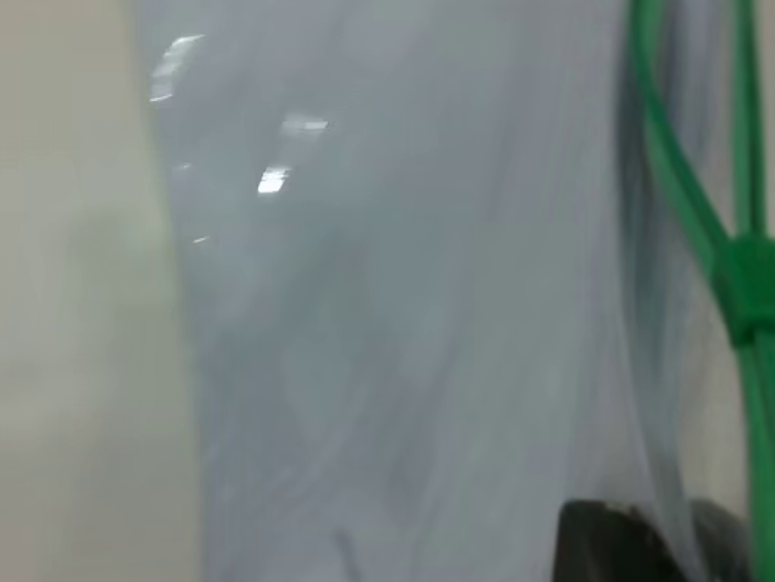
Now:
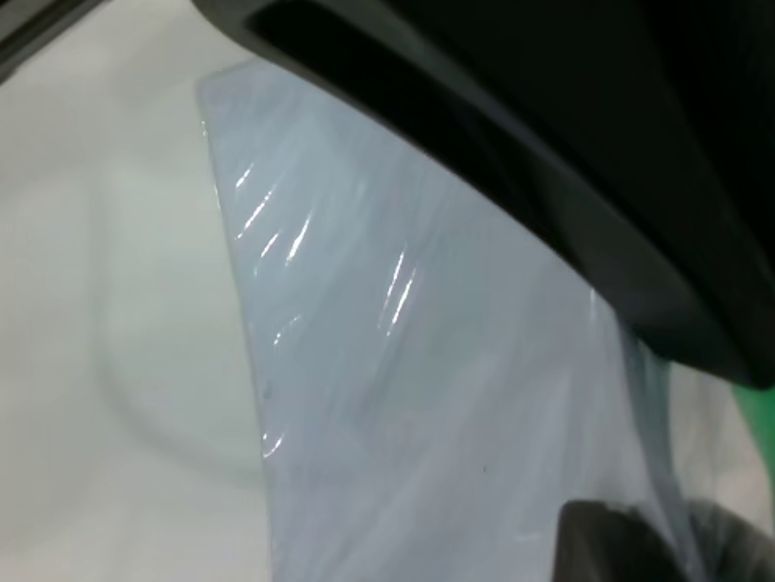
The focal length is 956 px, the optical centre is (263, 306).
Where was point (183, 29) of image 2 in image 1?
[13, 40]
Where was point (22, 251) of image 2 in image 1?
out of view
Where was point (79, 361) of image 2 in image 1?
out of view
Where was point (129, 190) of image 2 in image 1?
out of view
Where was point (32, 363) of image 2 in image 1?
out of view
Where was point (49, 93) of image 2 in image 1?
out of view
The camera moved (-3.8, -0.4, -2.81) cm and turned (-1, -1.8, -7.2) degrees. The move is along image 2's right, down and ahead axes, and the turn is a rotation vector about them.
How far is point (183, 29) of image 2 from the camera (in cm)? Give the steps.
Same point in image 1: (13, 40)
Lens distortion: small
With the camera's turn undone = (13, 40) rotated by (1, 1.8, 7.2) degrees = (80, -3)
Disparity in x = 80 − 183 = -103 px
Pixels from centre = 80 − 263 = -183 px
Depth = (focal length × move right − pixels from centre × move ahead) ÷ disparity = (956 × (-3.8) − (-183) × (-2.81)) ÷ (-103) = (-3632.8 − 514.23) ÷ (-103) = -4147.03 ÷ (-103) = 40.3 cm
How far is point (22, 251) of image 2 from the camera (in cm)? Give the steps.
Same point in image 1: out of view, so can't triangulate
Depth ≈ 40.3 cm
